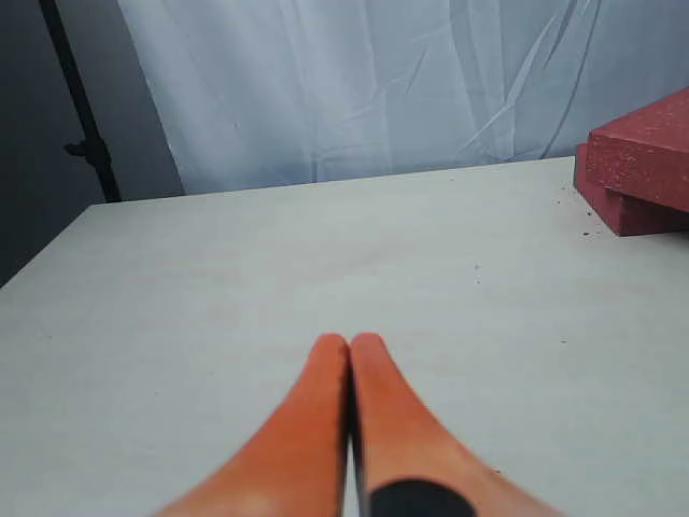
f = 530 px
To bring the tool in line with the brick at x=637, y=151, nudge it right.
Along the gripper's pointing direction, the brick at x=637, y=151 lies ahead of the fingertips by 349mm.
